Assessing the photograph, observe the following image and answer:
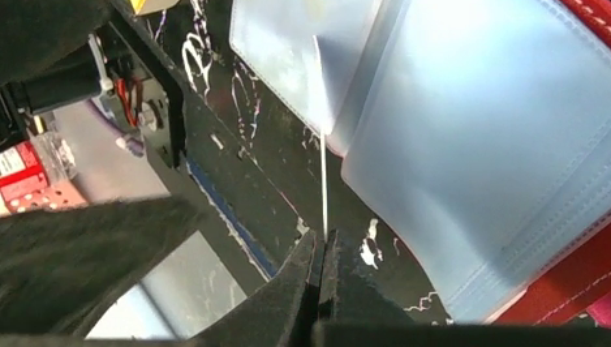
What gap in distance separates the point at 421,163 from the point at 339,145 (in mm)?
39

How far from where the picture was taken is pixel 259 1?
190 mm

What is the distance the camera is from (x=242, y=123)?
269 mm

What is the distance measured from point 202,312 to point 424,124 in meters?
0.39

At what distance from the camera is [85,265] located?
0.11 m

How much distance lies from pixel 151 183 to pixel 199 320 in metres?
0.14

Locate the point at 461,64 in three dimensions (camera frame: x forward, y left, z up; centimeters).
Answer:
(13.0, -3.7, 2.5)

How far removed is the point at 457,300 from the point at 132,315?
60.5cm

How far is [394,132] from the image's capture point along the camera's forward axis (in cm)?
16.0

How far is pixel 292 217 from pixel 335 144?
88 mm

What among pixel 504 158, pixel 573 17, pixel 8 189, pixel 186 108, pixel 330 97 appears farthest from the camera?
pixel 8 189

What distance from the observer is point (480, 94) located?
12.8 centimetres

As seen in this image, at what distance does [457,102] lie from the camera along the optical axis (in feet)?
0.44

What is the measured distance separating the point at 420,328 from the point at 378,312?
0.186 ft

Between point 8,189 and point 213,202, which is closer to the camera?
point 213,202

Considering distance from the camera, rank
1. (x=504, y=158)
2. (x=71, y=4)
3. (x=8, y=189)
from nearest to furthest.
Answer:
(x=504, y=158) < (x=71, y=4) < (x=8, y=189)

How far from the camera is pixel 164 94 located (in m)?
0.33

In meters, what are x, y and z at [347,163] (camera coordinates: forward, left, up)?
(0.188, -0.014, 0.003)

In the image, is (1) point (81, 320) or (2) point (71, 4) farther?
(2) point (71, 4)

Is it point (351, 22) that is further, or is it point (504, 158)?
point (351, 22)

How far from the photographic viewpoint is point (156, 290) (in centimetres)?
63.1

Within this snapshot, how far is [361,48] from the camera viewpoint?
15.9 cm

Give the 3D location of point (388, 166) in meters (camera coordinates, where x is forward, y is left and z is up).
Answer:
(0.168, -0.025, 0.002)
